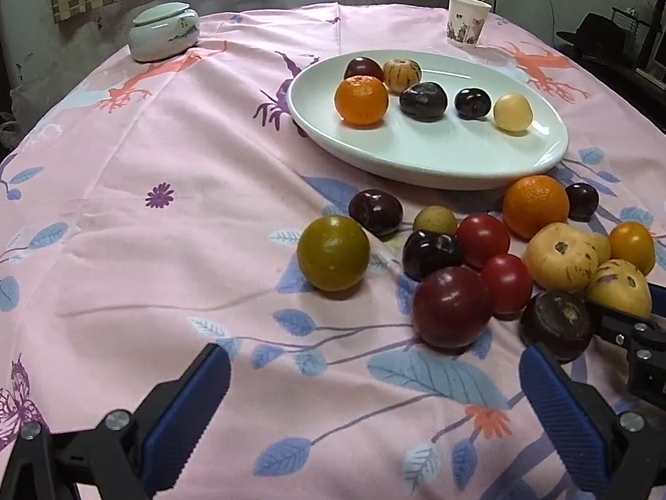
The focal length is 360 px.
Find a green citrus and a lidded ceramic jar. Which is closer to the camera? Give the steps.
Green citrus: at (334, 252), depth ≈ 17.4 cm
Lidded ceramic jar: at (163, 31), depth ≈ 44.1 cm
Compare the depths: 17.4 < 44.1
Closer to the camera: green citrus
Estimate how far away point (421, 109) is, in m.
0.31
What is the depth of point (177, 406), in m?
0.07
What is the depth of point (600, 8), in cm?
105.2
